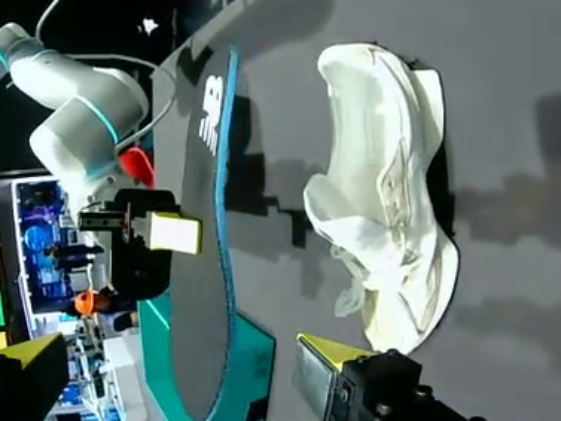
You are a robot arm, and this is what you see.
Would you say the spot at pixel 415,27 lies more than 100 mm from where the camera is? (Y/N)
Y.

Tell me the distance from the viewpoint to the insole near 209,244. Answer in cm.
18 cm.

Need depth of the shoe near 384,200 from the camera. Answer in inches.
8 in.

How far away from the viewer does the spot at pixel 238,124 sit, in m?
0.55 m.

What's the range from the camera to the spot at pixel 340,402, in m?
0.08 m.

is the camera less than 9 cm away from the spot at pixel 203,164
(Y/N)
N.

